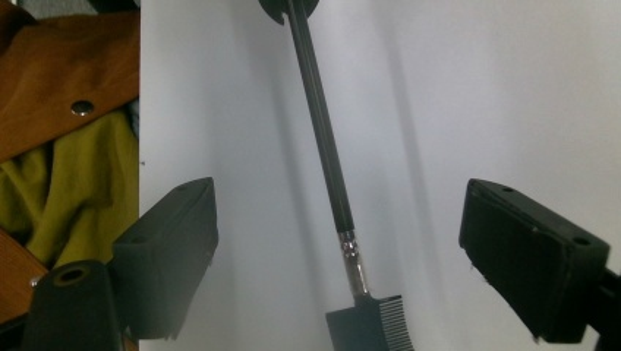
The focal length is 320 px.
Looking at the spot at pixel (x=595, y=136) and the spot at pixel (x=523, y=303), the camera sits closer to the spot at pixel (x=523, y=303).
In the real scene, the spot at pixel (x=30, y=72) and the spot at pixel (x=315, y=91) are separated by 0.26 metres, point to point.
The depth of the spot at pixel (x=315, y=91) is 0.11 metres.
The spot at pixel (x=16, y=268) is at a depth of 0.21 metres.
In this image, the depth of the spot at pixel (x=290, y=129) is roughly 0.17 metres.
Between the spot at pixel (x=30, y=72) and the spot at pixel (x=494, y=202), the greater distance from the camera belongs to the spot at pixel (x=30, y=72).
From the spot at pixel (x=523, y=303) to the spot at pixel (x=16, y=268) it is 0.28 metres.
